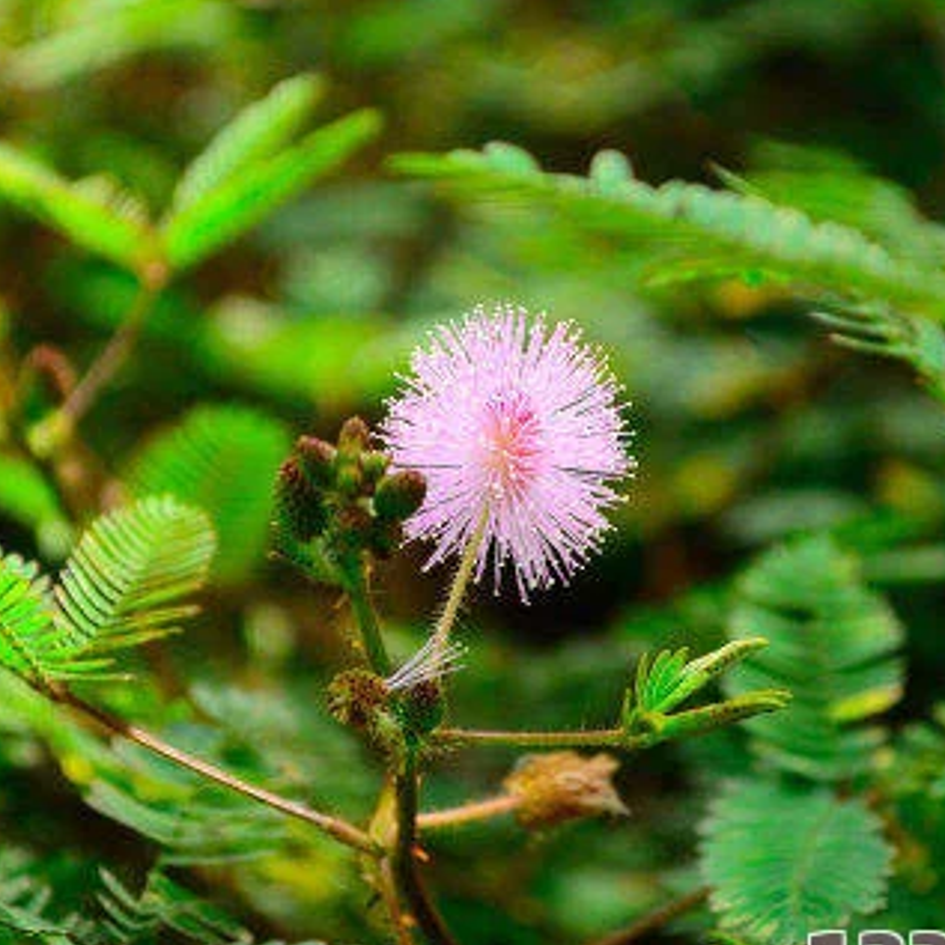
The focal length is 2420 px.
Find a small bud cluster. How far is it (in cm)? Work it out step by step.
Position in the image: (341, 499)
Edge pixels: (281, 541), (412, 472)
Size in pixels = sqrt((412 - 281)^2 + (541 - 472)^2) = 148 px
Actual size ≈ 1.2 cm
Distance from the camera = focal length * actual size / size in pixels = 2420 * 1.2 / 148 = 19.6 cm
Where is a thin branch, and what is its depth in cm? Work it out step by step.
Position in the image: (219, 773)
Edge pixels: (52, 693), (383, 851)
Size in pixels = sqrt((383 - 52)^2 + (851 - 693)^2) = 367 px
Actual size ≈ 3.0 cm
Distance from the camera = focal length * actual size / size in pixels = 2420 * 3.0 / 367 = 19.8 cm
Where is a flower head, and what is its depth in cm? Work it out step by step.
Position in the image: (511, 442)
Edge pixels: (484, 308), (538, 588)
Size in pixels = sqrt((538 - 484)^2 + (588 - 308)^2) = 285 px
Actual size ≈ 2.4 cm
Distance from the camera = focal length * actual size / size in pixels = 2420 * 2.4 / 285 = 20.4 cm
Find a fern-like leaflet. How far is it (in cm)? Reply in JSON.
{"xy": [1, 579], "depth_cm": 18.9}
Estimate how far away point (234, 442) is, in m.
0.26
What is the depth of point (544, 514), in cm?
20.3
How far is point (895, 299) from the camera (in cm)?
22.7
